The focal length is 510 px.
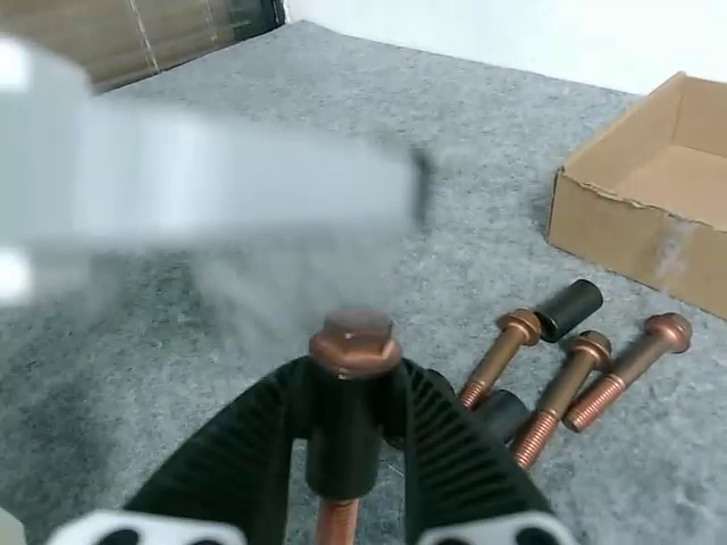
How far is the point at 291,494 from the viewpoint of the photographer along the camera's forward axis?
21.0cm

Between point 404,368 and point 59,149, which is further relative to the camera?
point 404,368

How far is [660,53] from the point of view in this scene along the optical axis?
0.413 meters

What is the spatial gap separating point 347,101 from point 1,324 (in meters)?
0.334

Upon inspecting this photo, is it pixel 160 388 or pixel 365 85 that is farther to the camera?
pixel 365 85

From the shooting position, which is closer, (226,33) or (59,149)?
(59,149)

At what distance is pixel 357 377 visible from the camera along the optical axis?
0.367 feet

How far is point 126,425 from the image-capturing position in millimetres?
244

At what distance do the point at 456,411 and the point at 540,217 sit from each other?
0.811 ft

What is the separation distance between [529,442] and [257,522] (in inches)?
6.06

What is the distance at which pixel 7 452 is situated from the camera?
240mm

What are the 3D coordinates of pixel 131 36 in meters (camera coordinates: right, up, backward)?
(-0.292, 0.282, -0.613)

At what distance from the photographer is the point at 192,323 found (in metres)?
0.290

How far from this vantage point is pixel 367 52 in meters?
0.589

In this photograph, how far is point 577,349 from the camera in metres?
0.234

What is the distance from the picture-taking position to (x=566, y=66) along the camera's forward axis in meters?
0.475

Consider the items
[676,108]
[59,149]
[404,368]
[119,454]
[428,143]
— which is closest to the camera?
[59,149]

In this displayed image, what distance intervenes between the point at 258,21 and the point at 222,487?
72.4 cm

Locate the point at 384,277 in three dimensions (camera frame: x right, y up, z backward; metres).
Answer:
(0.005, -0.003, -0.300)

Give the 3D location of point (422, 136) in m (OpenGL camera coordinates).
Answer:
(0.038, 0.113, -0.425)

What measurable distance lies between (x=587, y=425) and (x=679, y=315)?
0.070 meters

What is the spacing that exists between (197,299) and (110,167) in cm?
22.2

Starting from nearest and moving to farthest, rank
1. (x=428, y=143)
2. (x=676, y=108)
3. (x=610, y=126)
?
(x=610, y=126) → (x=676, y=108) → (x=428, y=143)
